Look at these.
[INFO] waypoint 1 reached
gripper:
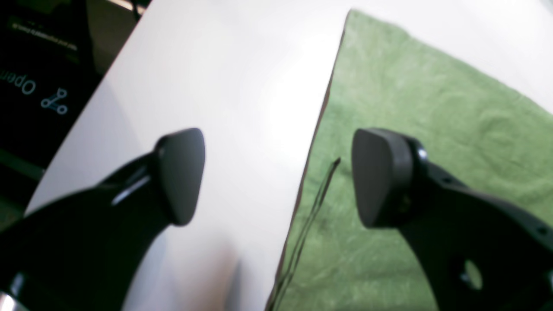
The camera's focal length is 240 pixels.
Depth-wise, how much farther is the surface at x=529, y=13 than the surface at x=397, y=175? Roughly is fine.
26 cm
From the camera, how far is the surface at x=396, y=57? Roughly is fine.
27 cm
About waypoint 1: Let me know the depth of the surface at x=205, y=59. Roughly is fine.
24 cm
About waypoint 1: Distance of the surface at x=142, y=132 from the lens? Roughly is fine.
21 cm
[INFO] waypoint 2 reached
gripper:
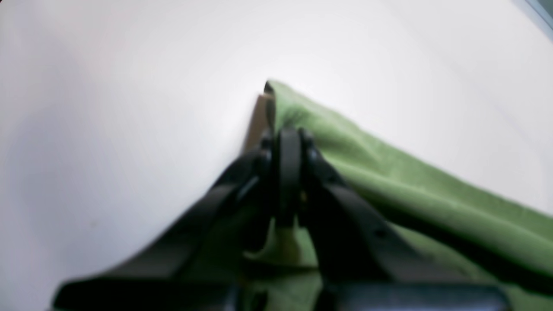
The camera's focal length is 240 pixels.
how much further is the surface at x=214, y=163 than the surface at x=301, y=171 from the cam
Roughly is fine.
5 cm
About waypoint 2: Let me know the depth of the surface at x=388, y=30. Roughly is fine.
23 cm
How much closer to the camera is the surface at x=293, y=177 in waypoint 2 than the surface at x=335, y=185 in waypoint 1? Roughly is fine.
12 cm
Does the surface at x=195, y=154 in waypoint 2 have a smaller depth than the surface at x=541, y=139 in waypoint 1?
Yes
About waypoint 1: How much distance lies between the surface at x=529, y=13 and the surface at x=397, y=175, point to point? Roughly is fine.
48 cm
